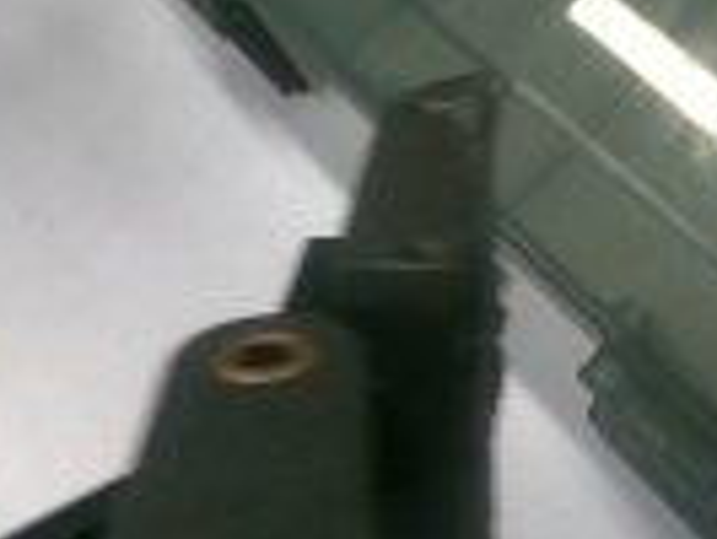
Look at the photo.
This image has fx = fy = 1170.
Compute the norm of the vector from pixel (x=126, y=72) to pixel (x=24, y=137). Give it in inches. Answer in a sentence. Pixel (x=126, y=72) and pixel (x=24, y=137) are 1.0 inches apart.
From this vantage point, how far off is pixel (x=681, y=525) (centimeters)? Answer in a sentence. Measured from the camera, pixel (x=681, y=525) is 14.9 centimeters away.
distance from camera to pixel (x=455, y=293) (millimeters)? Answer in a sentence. Measured from the camera, pixel (x=455, y=293) is 77 millimeters away.
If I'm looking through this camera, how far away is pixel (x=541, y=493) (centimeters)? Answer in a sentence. Along the camera's viewing axis, pixel (x=541, y=493) is 16.0 centimeters out.
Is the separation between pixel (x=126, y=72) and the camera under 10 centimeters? no
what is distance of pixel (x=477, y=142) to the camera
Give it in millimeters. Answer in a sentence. From the viewpoint of this photo, pixel (x=477, y=142) is 95 millimeters away.
